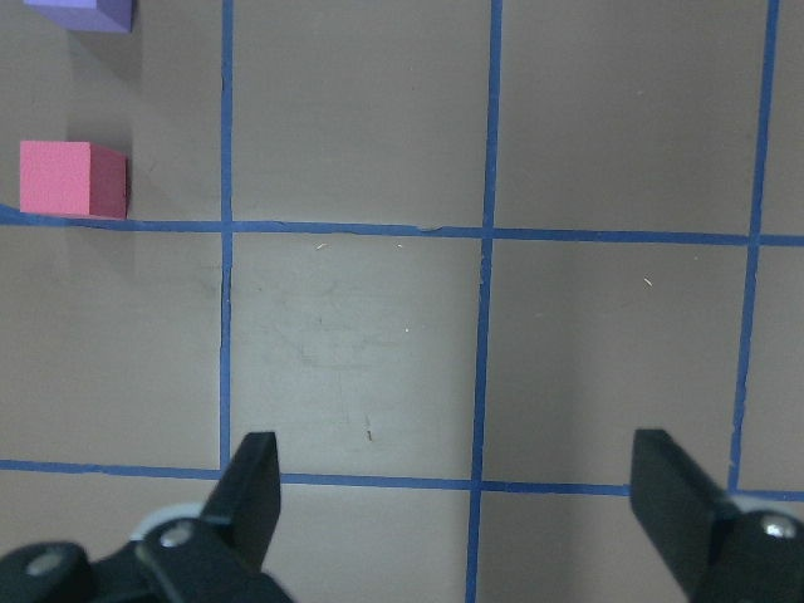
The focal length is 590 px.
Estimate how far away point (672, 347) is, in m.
0.539
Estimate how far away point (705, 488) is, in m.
0.113
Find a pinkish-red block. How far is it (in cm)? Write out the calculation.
Pixel: (68, 179)
Edge pixels: (73, 142), (73, 216)
Size in the image = 216 - 142 = 74 px
Real size ≈ 6.0 cm
Depth = focal length × real size / size in the image = 590 × 6.0 / 74 = 47.8 cm
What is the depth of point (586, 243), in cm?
53.3
